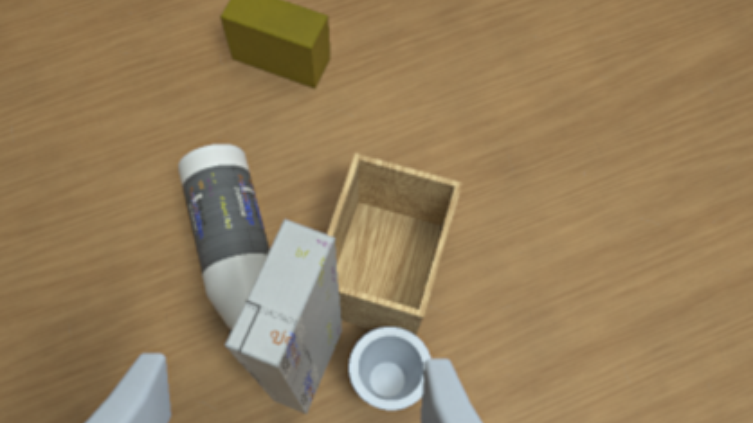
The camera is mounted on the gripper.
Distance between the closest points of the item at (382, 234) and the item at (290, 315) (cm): 0.5
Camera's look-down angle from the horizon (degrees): 67
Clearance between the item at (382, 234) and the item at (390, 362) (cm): 0.5
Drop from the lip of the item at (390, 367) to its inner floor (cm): 4.3
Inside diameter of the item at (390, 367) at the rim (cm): 3.7
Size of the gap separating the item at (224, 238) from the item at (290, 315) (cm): 0.7
